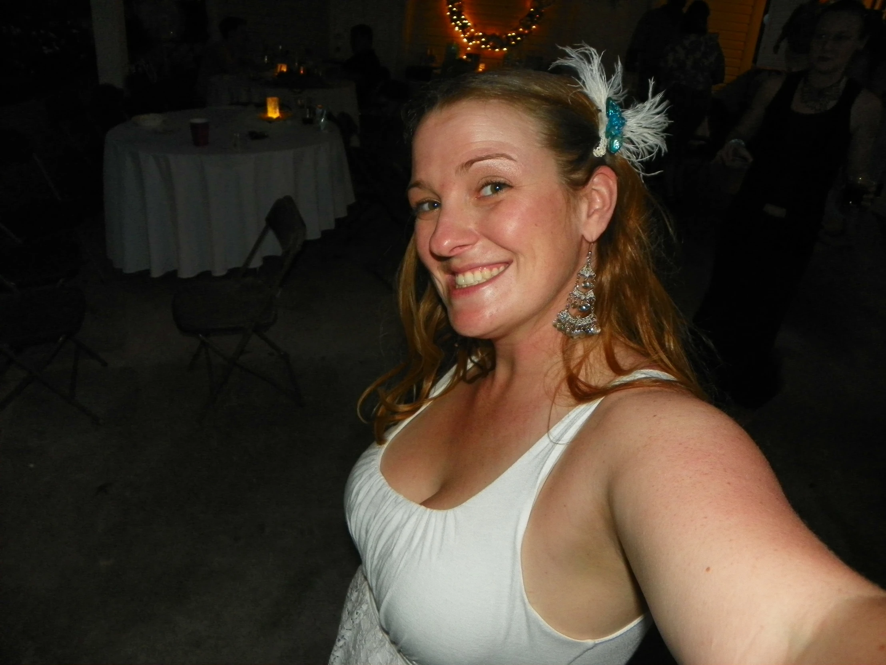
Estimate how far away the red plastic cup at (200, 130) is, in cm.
442.6
